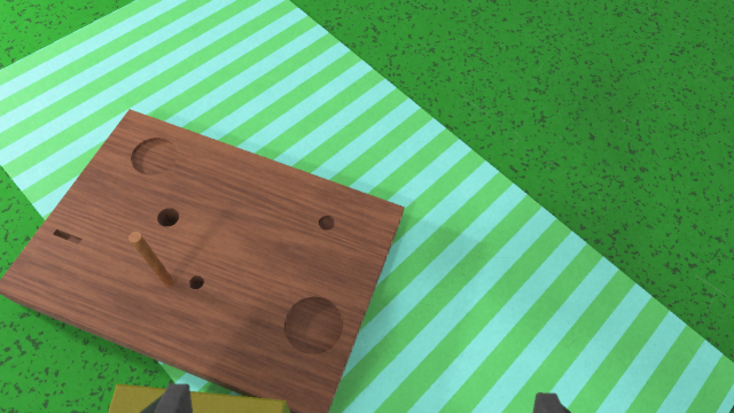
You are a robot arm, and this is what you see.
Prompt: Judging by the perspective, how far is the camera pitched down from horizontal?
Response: Approximately 62 degrees

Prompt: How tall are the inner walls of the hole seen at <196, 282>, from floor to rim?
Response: Approximately 0.01 m

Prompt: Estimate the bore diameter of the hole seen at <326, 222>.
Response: Approximately 0.01 m

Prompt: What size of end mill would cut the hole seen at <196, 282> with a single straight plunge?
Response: Approximately 0.01 m

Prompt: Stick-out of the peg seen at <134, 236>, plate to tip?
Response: Approximately 0.07 m

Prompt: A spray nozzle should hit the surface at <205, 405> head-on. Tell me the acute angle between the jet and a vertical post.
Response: Approximately 0 degrees

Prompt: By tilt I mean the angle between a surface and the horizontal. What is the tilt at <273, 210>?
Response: Approximately 0 degrees

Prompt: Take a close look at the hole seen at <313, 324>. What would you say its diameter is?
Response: Approximately 0.03 m

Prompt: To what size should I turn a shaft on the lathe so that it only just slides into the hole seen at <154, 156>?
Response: Approximately 0.03 m

